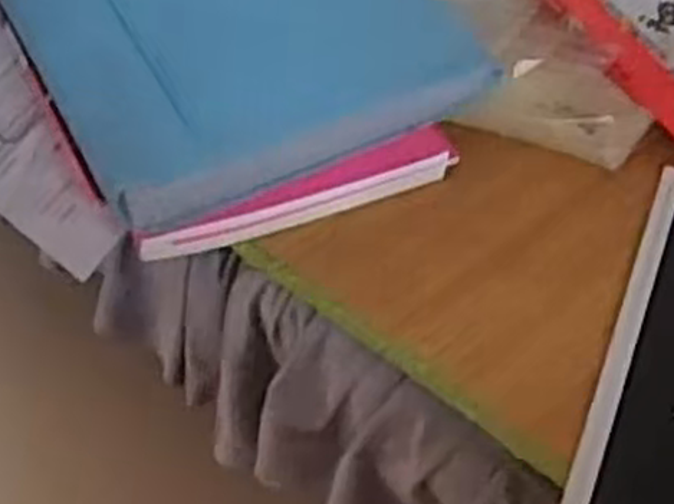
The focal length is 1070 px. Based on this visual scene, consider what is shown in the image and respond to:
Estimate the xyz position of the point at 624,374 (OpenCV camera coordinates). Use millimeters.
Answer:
(141, 60, 535)

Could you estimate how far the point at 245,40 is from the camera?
64.7cm

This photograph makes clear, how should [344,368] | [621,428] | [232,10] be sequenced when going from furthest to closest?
[232,10], [344,368], [621,428]

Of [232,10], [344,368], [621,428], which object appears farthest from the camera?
[232,10]

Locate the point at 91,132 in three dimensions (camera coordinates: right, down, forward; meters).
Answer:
(-0.141, -0.068, 0.606)

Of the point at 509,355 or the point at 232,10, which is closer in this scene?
the point at 509,355

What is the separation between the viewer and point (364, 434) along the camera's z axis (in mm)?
604

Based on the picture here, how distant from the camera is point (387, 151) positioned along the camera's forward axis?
2.067 feet

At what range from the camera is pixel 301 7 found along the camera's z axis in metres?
0.66

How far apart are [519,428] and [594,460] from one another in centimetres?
3.6

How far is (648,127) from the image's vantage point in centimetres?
63.3

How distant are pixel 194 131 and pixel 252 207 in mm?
56

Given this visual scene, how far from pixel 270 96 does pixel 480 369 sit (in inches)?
8.35

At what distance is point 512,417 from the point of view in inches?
20.31

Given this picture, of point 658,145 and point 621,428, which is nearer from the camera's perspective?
point 621,428

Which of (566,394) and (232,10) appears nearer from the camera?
(566,394)

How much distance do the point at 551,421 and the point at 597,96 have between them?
21.8 cm

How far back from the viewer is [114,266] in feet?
2.39

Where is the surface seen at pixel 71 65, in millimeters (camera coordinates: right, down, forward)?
(-157, -110, 626)

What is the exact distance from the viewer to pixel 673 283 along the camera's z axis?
57.4cm

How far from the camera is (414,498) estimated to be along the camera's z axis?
0.60 m

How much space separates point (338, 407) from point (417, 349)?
3.48 inches

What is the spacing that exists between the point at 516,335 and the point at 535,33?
23.0 centimetres
